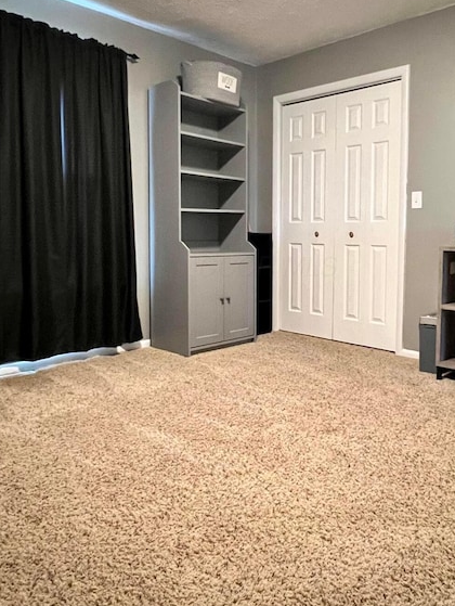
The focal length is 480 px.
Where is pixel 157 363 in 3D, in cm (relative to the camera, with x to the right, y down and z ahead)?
(-46, 40, 334)

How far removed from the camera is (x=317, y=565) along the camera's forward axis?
1.32 metres

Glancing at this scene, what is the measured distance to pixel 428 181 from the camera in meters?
3.24

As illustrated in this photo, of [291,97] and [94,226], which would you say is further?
[291,97]

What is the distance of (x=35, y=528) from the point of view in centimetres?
154

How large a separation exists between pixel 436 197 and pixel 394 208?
0.32m

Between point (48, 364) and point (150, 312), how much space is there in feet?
2.76

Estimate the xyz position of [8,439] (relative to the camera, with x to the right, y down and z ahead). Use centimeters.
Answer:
(-92, 57, 217)

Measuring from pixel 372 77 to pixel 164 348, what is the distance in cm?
259

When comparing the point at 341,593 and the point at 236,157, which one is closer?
the point at 341,593

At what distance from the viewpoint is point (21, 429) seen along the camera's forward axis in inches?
89.5

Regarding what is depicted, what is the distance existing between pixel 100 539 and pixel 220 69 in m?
3.21

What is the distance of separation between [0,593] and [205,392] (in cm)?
152

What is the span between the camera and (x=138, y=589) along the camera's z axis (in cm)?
127

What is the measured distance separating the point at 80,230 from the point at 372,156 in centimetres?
220

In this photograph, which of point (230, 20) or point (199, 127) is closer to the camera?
point (230, 20)

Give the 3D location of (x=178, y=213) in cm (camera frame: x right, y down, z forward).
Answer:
(-36, -67, 354)

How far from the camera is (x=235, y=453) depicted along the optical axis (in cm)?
197

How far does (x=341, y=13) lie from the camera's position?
124 inches

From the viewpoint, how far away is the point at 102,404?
8.42 feet

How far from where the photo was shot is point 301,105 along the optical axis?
4.00 metres

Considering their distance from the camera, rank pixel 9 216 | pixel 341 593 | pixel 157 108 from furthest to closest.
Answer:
pixel 157 108 > pixel 9 216 > pixel 341 593

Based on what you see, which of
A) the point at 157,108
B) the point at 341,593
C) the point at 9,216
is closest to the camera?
the point at 341,593
